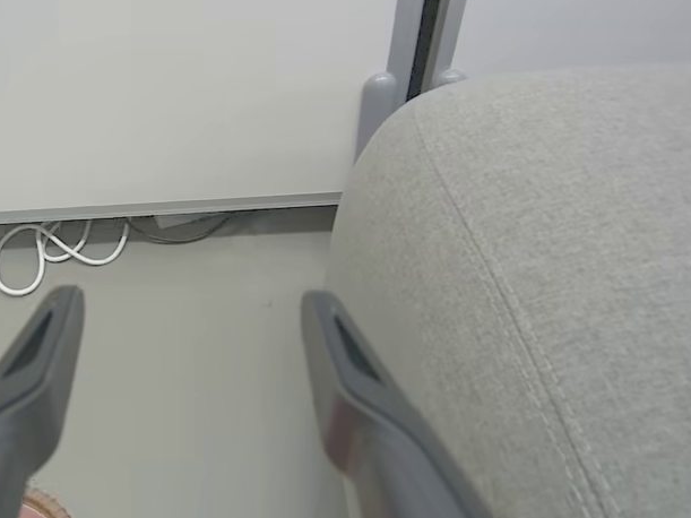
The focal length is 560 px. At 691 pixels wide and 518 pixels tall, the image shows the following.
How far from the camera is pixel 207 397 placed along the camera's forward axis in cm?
58.4

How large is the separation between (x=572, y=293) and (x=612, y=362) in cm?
3.4

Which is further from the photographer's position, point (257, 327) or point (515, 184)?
point (257, 327)

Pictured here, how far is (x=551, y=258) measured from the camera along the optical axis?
10.24 inches

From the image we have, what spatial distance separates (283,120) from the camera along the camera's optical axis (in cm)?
68.9

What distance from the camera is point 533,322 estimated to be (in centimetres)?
24.0

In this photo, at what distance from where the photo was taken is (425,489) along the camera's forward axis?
2.71 inches

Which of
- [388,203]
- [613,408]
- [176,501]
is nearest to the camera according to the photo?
[613,408]

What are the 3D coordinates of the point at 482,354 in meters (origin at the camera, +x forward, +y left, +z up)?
(0.243, -0.053, -0.039)

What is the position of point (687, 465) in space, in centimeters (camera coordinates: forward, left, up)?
(18.7, -9.9, -6.1)

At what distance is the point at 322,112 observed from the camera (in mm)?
694

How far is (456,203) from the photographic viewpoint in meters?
0.31

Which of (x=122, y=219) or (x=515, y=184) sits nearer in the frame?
(x=515, y=184)

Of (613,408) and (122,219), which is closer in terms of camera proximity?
(613,408)

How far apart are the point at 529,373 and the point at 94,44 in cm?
56.4

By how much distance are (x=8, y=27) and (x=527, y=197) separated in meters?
0.56

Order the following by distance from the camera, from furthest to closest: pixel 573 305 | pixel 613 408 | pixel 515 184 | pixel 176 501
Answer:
1. pixel 176 501
2. pixel 515 184
3. pixel 573 305
4. pixel 613 408

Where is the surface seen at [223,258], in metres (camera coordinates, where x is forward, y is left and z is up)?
(0.770, 0.171, 0.002)

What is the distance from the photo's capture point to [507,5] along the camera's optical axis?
661mm

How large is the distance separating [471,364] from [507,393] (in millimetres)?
22

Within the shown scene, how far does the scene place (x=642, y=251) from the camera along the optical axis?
253 millimetres

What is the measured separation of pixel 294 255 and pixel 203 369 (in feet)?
0.78

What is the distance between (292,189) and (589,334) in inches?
22.27
